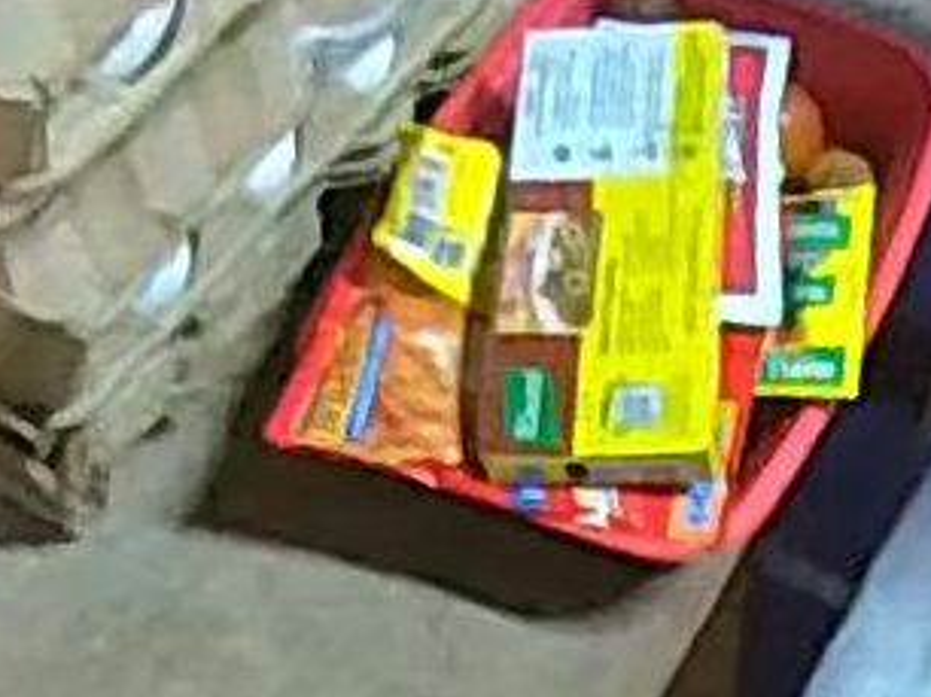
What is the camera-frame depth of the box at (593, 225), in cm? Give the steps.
Edges: (606, 20), (593, 486)
Physical span parallel to the image plane ≈ 13.2 cm
Apparent span = sqrt((606 - 593)^2 + (486 - 20)^2) = 466 px
Focal length ≈ 2070 px
Distance from the camera = focal length * physical span / apparent span = 2070 * 13.2 / 466 = 58.6 cm
